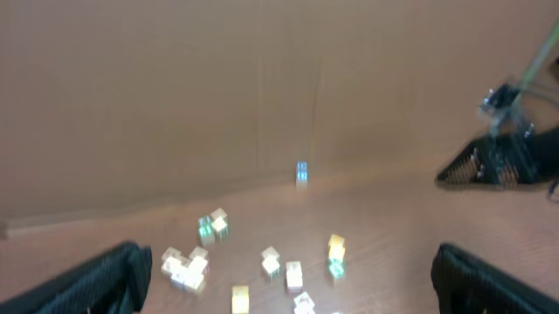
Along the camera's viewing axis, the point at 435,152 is 94 centimeters out.
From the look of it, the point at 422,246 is 66 centimeters from the camera.
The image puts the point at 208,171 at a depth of 73 centimeters.
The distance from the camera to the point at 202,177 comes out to 74 centimeters.
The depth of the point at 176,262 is 58 centimeters.
